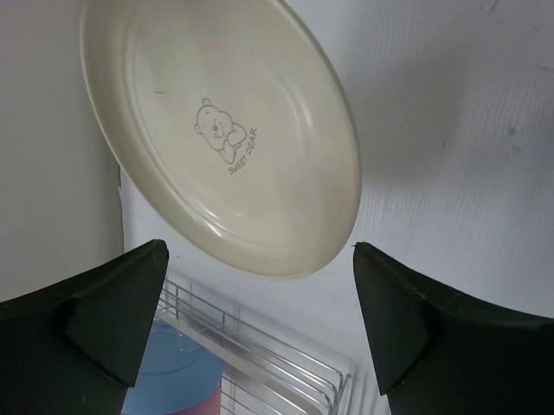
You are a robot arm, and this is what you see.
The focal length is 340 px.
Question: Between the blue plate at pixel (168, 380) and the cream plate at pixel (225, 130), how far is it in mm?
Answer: 355 mm.

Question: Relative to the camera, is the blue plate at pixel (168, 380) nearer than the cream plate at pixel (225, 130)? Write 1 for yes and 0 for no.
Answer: 0

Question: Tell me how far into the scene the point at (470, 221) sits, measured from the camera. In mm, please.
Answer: 312 mm.

